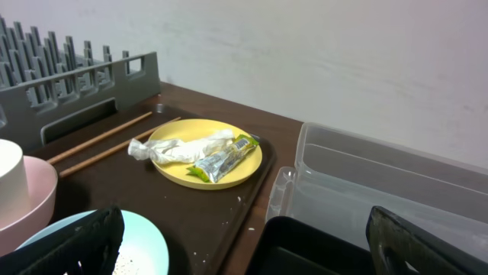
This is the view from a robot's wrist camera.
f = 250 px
1. Where should a robot be, right or left of the cup, to push it away from the side edge of the picture it's nearest?
[1] right
[2] left
[2] left
2. Suppose the cup gets nudged to the right in the picture; would it end up more centred?
[1] no
[2] yes
[2] yes
3. Towing the cup and the yellow-green snack wrapper away from the lens together, is the yellow-green snack wrapper the trailing one?
[1] no
[2] yes
[1] no
